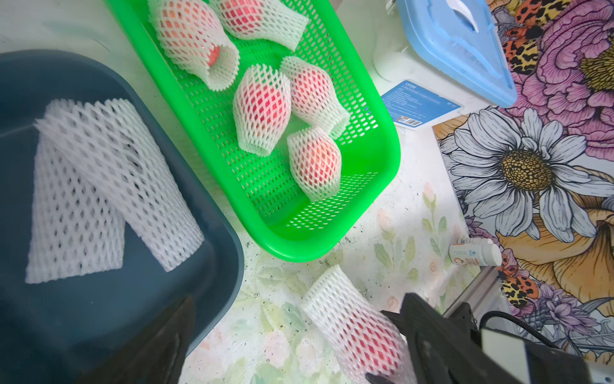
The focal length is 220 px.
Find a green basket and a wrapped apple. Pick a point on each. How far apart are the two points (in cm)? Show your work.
Green basket: at (382, 186), depth ≈ 28.0 cm
Wrapped apple: at (355, 329), depth ≈ 21.3 cm
Offset in the image plane ≈ 14.3 cm
Depth offset = 28.0 - 21.3 = 6.7 cm
Straight-line distance = √(offset in the image plane² + depth offset²) = √(14.3² + 6.7²) = 15.8 cm
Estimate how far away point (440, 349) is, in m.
0.07
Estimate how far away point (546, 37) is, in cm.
46.1
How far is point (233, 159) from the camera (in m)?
0.28
